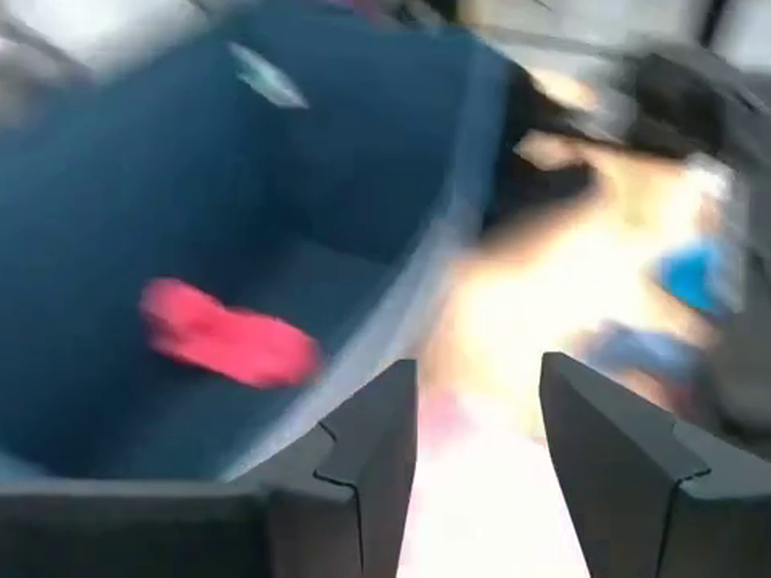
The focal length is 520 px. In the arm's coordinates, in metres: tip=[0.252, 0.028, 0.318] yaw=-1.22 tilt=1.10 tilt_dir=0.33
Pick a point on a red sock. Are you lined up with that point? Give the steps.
Red sock: at (230, 334)
Where the gripper would land, going straight down: below the image
Error right in the image ≈ -0.193 m
Error up in the image ≈ 0.245 m
Image right, in the arm's axes = (cos(yaw), sin(yaw)) = (cos(-1.22), sin(-1.22)) = (0.344, -0.939)
Image up, in the arm's axes = (-sin(yaw), cos(yaw)) = (0.939, 0.344)
Move = error right × image right + error up × image up = -0.193 × (0.344, -0.939) + 0.245 × (0.939, 0.344) = (0.164, 0.266) m
New position = tip + move = (0.252, 0.028) + (0.164, 0.266) = (0.416, 0.294) m
Length of the move = √(0.164² + 0.266²) = 0.312 m
Lined up (within 0.02 m)? 0.312 ≥ 0.02, so no
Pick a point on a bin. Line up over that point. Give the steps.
Bin: at (61, 289)
Where the gripper would land, going straight down: below the image
Error right in the image ≈ -0.272 m
Error up in the image ≈ 0.192 m
Image right, in the arm's axes = (cos(yaw), sin(yaw)) = (cos(-1.22), sin(-1.22)) = (0.344, -0.939)
Image up, in the arm's axes = (-sin(yaw), cos(yaw)) = (0.939, 0.344)
Move = error right × image right + error up × image up = -0.272 × (0.344, -0.939) + 0.192 × (0.939, 0.344) = (0.087, 0.321) m
New position = tip + move = (0.252, 0.028) + (0.087, 0.321) = (0.339, 0.349) m
Length of the move = √(0.087² + 0.321²) = 0.333 m
Lined up to begin with (within 0.02 m)? 0.333 ≥ 0.02, so no
